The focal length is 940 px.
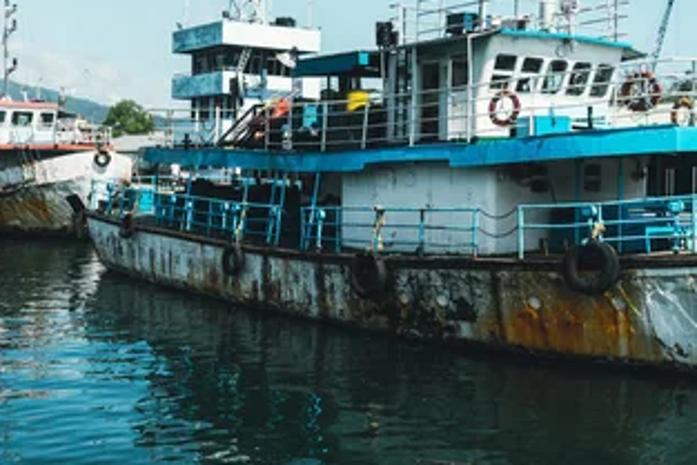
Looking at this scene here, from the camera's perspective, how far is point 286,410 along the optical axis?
47.4 ft

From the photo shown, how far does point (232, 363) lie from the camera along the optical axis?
17.4m

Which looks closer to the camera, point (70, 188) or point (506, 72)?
point (506, 72)

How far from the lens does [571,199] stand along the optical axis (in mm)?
17686

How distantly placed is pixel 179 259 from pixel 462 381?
1114cm

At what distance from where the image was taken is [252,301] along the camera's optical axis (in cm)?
2173

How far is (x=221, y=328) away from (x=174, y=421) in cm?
663

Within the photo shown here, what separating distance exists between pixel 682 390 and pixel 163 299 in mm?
14076

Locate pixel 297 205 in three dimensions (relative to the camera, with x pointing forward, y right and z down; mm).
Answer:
(23225, -1262, -673)

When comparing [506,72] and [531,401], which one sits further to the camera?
[506,72]

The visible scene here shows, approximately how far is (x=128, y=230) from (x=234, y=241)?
246 inches

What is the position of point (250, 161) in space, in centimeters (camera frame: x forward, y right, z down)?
(2229, -233, -170)

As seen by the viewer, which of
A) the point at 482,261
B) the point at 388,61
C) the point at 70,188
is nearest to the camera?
the point at 482,261

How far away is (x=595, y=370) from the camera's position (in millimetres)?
15694

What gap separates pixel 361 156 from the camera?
63.5 feet

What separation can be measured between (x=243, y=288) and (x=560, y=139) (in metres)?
9.01

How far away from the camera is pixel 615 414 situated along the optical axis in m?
13.7

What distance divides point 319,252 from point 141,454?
25.4 ft

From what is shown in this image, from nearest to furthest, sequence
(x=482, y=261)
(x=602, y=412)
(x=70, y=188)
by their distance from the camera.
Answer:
1. (x=602, y=412)
2. (x=482, y=261)
3. (x=70, y=188)

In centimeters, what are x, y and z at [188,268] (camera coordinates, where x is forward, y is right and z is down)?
(2428, -411, 89)

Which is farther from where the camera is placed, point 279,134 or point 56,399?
point 279,134

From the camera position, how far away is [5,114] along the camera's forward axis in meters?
43.3

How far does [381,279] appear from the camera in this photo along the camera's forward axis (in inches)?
704
